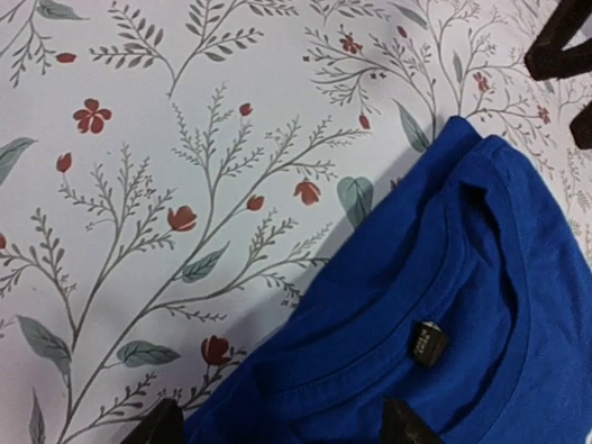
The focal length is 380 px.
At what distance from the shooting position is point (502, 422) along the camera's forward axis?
146mm

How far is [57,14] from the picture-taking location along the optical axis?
14.7 cm

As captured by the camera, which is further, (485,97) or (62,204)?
(485,97)

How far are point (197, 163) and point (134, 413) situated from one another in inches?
4.05

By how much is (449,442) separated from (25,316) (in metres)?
0.178

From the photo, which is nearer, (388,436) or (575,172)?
(388,436)

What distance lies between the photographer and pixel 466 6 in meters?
0.261

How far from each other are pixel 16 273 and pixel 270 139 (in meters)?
0.121

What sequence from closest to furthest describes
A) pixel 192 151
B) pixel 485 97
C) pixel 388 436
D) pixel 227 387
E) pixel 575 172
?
1. pixel 388 436
2. pixel 227 387
3. pixel 192 151
4. pixel 485 97
5. pixel 575 172

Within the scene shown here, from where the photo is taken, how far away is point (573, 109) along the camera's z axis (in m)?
0.286

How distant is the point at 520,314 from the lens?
16.5 centimetres

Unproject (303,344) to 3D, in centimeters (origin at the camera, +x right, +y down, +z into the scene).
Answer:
(0.3, 4.4, 13.2)

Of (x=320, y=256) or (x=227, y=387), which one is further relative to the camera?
(x=320, y=256)

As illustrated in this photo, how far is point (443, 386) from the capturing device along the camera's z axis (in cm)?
14.0

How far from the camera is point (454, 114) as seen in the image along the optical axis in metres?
0.216

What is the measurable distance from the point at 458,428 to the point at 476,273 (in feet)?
0.227

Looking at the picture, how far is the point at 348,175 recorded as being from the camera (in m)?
0.178

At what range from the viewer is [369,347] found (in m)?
0.136

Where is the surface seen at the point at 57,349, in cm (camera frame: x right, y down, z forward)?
(-8.8, 4.7, 11.8)

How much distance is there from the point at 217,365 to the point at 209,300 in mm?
26

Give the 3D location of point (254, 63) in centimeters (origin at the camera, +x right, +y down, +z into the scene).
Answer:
(-2.0, -7.7, 17.6)

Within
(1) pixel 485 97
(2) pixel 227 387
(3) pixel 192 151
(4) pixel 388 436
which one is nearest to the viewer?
(4) pixel 388 436

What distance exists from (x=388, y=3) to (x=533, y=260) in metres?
0.184
